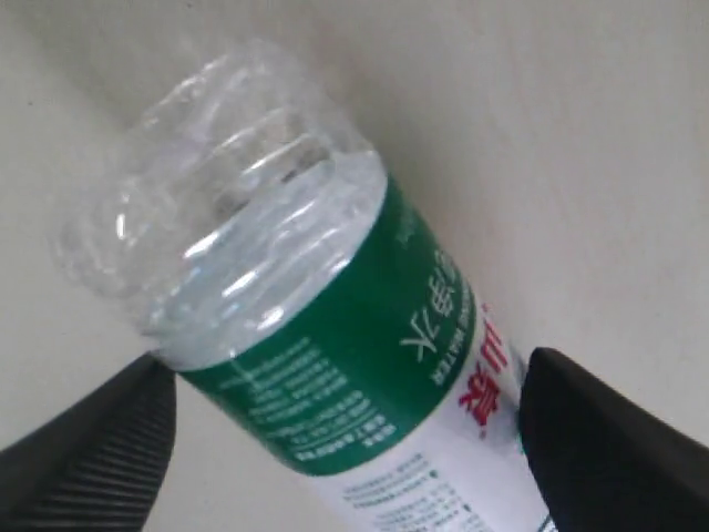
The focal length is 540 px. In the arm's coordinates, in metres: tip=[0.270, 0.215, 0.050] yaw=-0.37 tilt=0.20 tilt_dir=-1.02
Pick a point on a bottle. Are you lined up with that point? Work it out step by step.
Bottle: pixel (252, 235)
Spot straight below the gripper: (350, 387)
Offset right in the picture ≈ -0.019 m
Offset up in the picture ≈ 0.043 m
Picture right, in the arm's axes = (cos(yaw), sin(yaw)) = (cos(-0.37), sin(-0.37)) = (0.932, -0.362)
Picture up, in the arm's axes = (-sin(yaw), cos(yaw)) = (0.362, 0.932)
Move = offset right × picture right + offset up × picture up = -0.019 × (0.932, -0.362) + 0.043 × (0.362, 0.932) = (-0.002, 0.047) m
Goal = tip + move = (0.270, 0.215) + (-0.002, 0.047) = (0.268, 0.262) m
Distance to move = √((-0.002)² + 0.047²) = 0.047 m
Lined up (within 0.02 m)? 0.047 ≥ 0.02, so no
